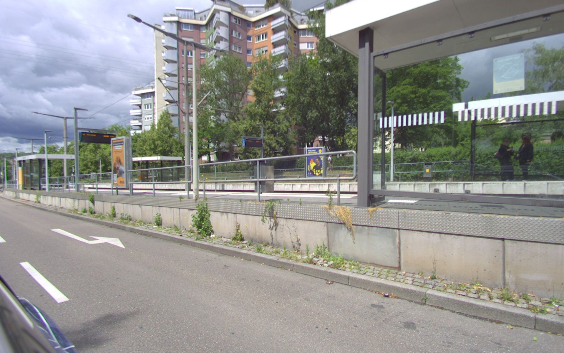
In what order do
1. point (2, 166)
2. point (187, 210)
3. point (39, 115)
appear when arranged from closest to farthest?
point (187, 210), point (39, 115), point (2, 166)

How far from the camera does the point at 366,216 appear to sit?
176 inches

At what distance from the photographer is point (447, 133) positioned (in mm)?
3892

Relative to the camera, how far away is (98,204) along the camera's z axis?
12.3 meters

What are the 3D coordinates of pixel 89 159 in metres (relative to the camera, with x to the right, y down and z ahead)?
(-46.87, -4.06, 70.92)

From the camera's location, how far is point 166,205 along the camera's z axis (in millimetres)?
8541

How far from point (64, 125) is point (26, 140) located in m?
30.2

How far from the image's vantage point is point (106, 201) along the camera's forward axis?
457 inches

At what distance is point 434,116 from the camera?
4.02 metres

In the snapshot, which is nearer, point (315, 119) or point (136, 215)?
point (136, 215)

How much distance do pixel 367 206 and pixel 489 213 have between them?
1528mm

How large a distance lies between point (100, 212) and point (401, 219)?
12314mm

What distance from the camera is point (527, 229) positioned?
3289mm

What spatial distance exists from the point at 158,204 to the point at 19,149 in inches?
1207

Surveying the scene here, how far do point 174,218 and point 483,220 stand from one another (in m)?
7.19

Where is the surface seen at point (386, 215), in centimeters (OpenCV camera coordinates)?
(155, 56, 437)

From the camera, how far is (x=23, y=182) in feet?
85.2

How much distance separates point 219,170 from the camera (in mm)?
46200

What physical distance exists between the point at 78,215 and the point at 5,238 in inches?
186

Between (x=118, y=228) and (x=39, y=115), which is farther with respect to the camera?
(x=39, y=115)

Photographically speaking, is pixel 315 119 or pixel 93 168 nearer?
pixel 315 119

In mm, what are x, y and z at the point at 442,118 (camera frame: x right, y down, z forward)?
(2164, -766, 3995)

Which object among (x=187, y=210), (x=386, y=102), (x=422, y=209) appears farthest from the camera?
(x=187, y=210)
